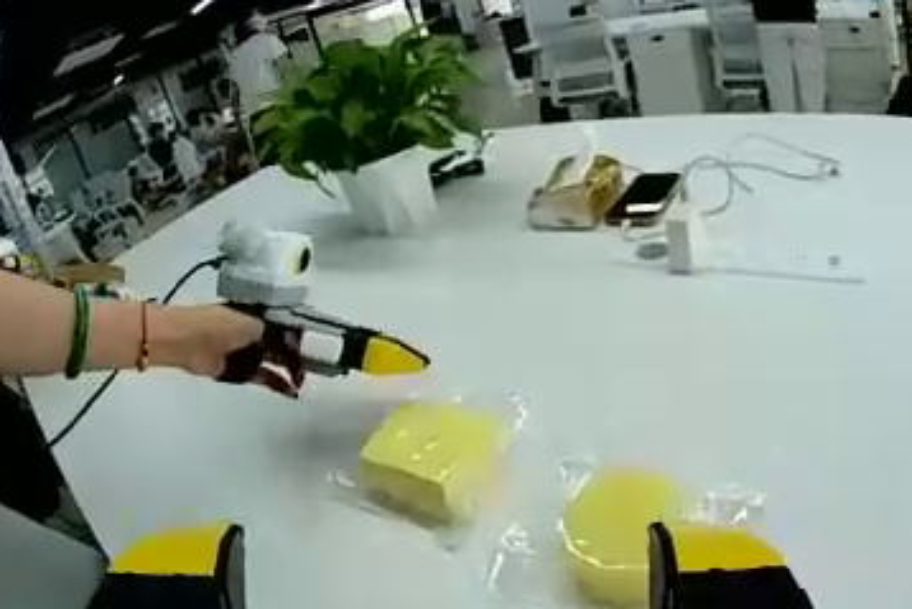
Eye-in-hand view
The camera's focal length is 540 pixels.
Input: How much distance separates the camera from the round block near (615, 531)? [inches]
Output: About 10.7 inches.
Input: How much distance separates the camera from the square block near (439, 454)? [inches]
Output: About 14.4 inches.
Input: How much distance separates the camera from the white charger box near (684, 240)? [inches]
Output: About 20.3 inches.
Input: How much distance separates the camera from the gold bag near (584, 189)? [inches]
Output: About 26.3 inches.
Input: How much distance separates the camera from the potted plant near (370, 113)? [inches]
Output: About 29.1 inches.
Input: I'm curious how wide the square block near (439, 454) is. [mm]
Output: I'd put it at 106 millimetres.
